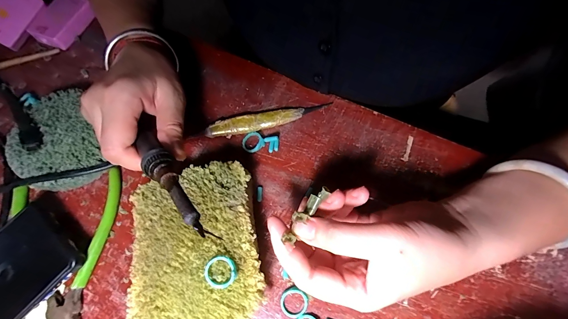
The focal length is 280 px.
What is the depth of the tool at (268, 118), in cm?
28.3
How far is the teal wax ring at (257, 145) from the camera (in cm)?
27.5
